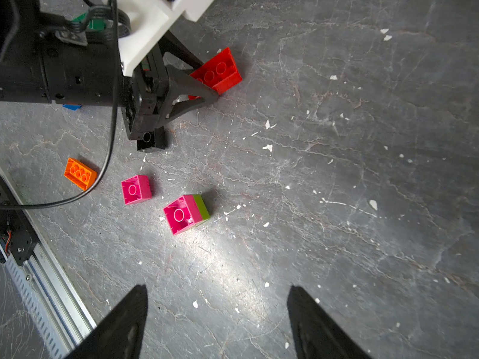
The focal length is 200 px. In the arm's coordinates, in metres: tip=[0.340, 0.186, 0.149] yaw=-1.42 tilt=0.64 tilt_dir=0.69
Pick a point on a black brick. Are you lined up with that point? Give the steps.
Black brick: pixel (151, 143)
Where the gripper would land if lowered straight down: (267, 238)
Gap right in the picture ~ -0.147 m
Gap up in the picture ~ 0.108 m
Picture right, in the arm's axes = (cos(yaw), sin(yaw)) = (cos(-1.42), sin(-1.42)) = (0.150, -0.989)
Picture up, in the arm's axes = (-sin(yaw), cos(yaw)) = (0.989, 0.150)
Move = gap right * picture right + gap up * picture up = -0.147 * (0.150, -0.989) + 0.108 * (0.989, 0.150) = (0.085, 0.162) m
Goal = tip + move = (0.340, 0.186) + (0.085, 0.162) = (0.425, 0.348) m
Distance to move = sqrt(0.085**2 + 0.162**2) = 0.183 m
Lined up (within 0.02 m)? 0.183 >= 0.02, so no
